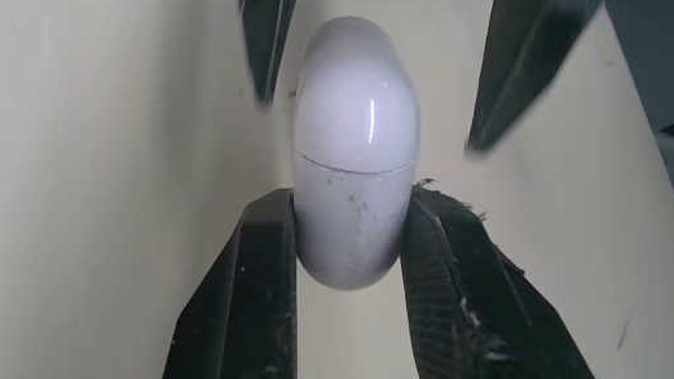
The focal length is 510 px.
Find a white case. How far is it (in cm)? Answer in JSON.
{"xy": [353, 141], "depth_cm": 7.4}
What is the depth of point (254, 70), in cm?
9.3
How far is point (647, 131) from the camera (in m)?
0.236
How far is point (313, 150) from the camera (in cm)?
7.7
